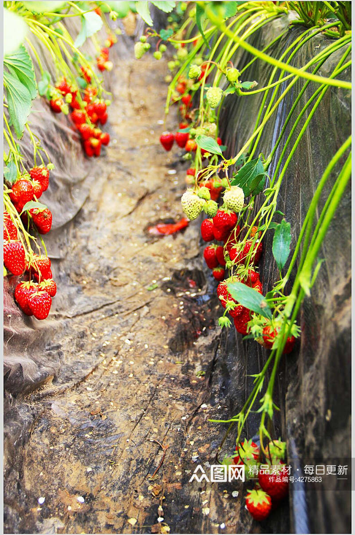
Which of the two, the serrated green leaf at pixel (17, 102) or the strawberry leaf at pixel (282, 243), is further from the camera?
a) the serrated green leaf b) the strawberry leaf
a
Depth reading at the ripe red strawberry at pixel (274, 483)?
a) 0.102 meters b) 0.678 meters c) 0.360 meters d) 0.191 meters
b
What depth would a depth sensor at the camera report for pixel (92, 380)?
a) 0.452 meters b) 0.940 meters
b
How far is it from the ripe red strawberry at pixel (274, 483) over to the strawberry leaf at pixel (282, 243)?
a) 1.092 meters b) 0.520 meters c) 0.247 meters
c
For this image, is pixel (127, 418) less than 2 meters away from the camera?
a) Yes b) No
a
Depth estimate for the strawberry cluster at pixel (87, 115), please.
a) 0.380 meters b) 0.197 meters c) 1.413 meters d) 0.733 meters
c
